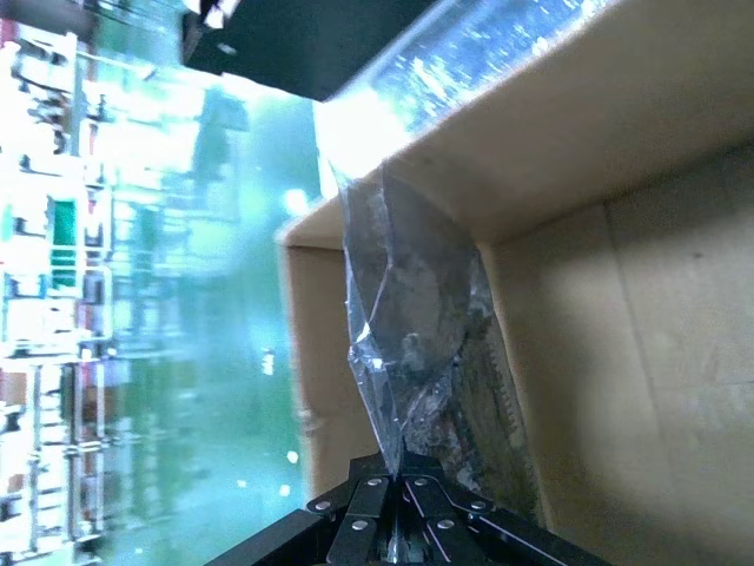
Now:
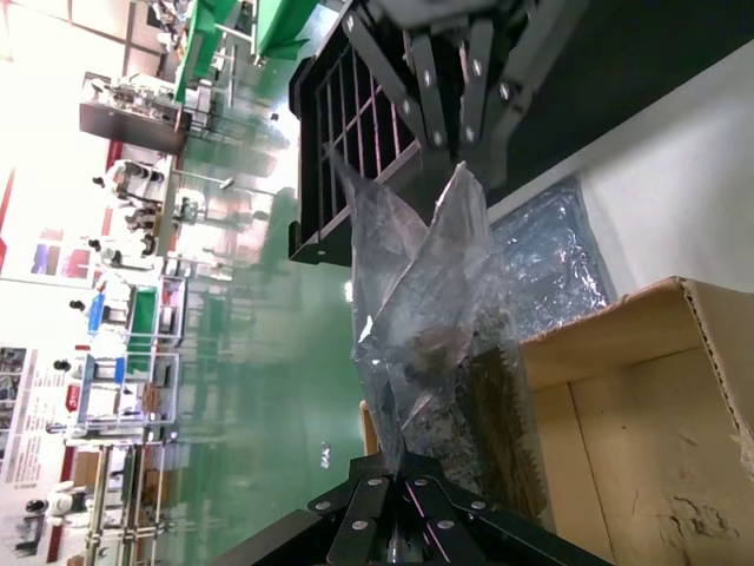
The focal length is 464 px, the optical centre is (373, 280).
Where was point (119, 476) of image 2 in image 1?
[55, 395]
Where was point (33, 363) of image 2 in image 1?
out of view
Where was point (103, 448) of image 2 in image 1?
[33, 368]
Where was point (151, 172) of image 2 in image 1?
[51, 54]
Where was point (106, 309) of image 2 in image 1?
[19, 220]
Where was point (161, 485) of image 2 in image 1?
[103, 401]
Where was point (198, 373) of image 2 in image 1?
[133, 288]
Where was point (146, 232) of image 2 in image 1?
[55, 129]
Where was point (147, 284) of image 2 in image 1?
[66, 192]
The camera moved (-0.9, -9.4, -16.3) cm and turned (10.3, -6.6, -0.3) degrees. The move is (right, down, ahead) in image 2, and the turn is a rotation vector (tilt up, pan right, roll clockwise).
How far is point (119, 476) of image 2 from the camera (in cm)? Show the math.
Same point in image 1: (55, 395)
Lens distortion: small
With the camera's turn undone = (55, 395) rotated by (-10.3, 6.6, 0.3) degrees = (111, 475)
Shift in x = 111 - 119 = -8 px, too small to triangulate
Depth by eye ~ 565.3 cm
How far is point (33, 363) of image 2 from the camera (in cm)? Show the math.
Same point in image 1: out of view, so can't triangulate
Depth by eye ~ 614.0 cm
